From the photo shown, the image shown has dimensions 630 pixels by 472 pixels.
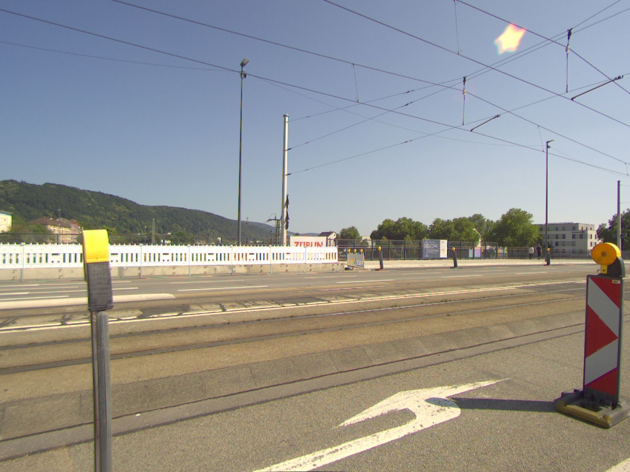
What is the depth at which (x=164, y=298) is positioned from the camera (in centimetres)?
827

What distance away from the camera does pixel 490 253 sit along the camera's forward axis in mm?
44290

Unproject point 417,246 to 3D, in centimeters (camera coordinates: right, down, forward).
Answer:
(1000, 102, 3812)

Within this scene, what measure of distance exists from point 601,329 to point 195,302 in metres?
7.47

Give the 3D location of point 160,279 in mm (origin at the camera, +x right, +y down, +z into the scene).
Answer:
(-6168, 1645, 15291)

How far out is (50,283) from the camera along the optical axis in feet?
43.1

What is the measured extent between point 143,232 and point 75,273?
31.0ft

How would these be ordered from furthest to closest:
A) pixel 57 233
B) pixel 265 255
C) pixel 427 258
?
pixel 427 258
pixel 57 233
pixel 265 255

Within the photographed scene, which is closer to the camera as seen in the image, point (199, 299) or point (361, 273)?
point (199, 299)

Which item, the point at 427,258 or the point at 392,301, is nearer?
the point at 392,301

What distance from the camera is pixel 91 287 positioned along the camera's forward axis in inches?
474

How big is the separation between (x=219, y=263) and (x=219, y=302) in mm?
12069

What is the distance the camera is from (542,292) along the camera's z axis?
33.3ft

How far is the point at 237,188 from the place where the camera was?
940 inches

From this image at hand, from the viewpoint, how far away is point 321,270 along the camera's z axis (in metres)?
21.0

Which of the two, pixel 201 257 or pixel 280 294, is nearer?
pixel 280 294

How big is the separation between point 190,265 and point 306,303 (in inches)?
480

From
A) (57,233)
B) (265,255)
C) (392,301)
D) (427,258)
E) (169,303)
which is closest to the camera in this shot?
(169,303)

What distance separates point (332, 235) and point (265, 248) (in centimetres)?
1306

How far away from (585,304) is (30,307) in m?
8.49

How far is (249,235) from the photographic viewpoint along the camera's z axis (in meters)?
29.2

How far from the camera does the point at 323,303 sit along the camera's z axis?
7758 mm

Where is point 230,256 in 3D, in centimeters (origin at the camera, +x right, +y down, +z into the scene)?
(-432, 101, 1982)
